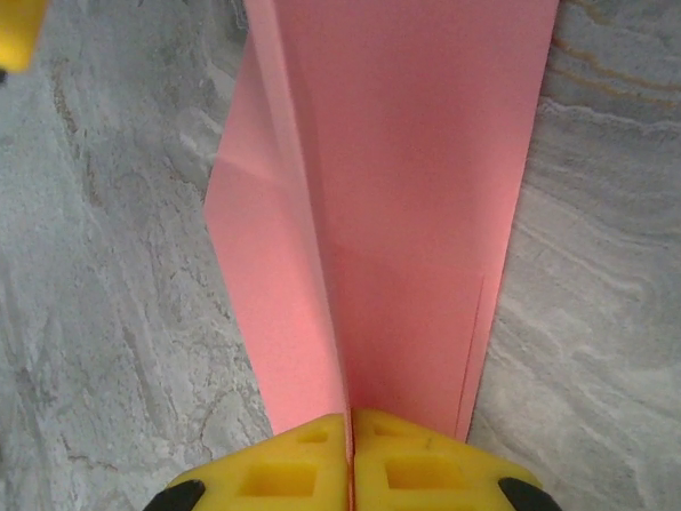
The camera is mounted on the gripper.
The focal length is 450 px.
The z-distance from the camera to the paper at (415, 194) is 0.098 m.
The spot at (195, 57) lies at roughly 0.163 m from the camera.
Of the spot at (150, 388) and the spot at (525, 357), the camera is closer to the spot at (525, 357).
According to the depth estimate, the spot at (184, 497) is 0.060 m from the camera.
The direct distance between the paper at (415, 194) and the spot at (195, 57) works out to 0.111 m.
